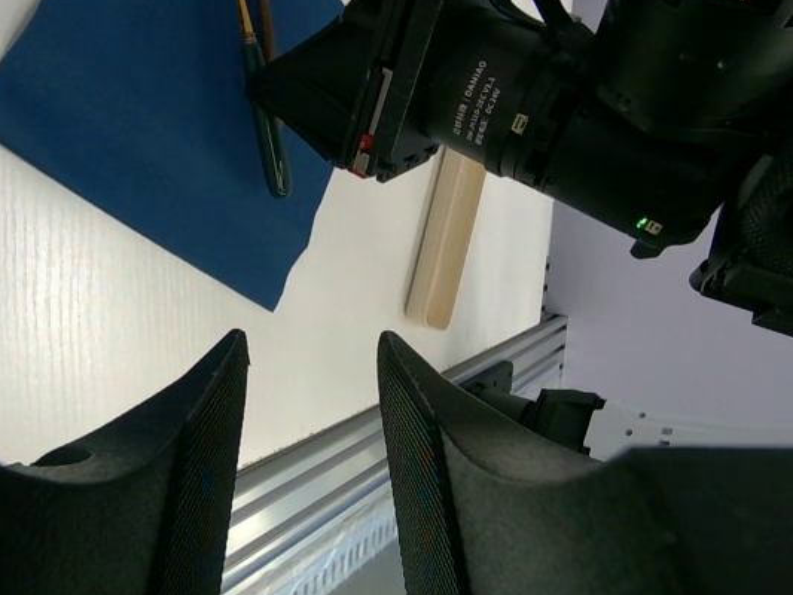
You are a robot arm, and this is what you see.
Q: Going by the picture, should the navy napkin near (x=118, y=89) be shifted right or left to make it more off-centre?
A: Left.
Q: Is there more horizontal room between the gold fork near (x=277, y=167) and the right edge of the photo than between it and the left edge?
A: Yes.
